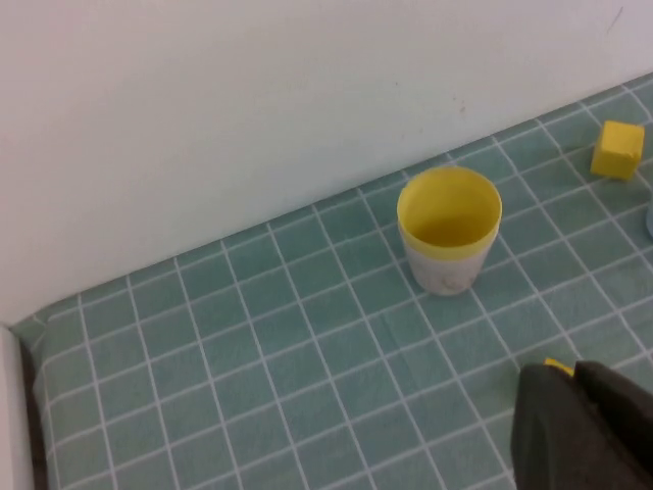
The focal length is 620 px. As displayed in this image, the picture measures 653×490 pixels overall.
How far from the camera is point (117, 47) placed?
416 millimetres

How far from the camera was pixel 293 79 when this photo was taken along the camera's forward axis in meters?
0.494

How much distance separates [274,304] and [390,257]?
120 millimetres

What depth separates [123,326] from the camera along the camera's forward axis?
60.4 cm

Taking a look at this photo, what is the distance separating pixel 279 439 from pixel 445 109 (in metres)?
0.340

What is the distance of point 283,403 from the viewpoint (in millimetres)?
538

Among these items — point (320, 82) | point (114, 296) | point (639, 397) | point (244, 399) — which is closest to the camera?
point (639, 397)

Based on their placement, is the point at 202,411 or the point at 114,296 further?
the point at 114,296

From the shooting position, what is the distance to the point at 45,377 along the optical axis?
58.8 cm

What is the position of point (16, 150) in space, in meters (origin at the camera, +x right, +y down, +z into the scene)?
(-0.228, -0.074, 0.458)

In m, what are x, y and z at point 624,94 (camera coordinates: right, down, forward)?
(0.315, -0.167, 0.666)

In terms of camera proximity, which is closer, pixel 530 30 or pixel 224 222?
pixel 530 30

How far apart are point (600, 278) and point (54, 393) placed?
50.6cm

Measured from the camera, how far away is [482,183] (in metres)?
0.501

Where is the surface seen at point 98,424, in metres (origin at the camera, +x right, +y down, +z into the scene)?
(-0.204, 0.153, 0.554)

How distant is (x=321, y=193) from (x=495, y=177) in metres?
0.177

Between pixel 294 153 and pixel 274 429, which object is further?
pixel 294 153

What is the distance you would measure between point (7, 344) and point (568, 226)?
55.5 cm

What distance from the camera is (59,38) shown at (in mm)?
395

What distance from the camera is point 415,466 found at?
0.494 metres

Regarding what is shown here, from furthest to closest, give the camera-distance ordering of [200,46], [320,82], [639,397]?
[320,82] → [200,46] → [639,397]

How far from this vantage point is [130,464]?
529 mm

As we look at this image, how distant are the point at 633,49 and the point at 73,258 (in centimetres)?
58.3
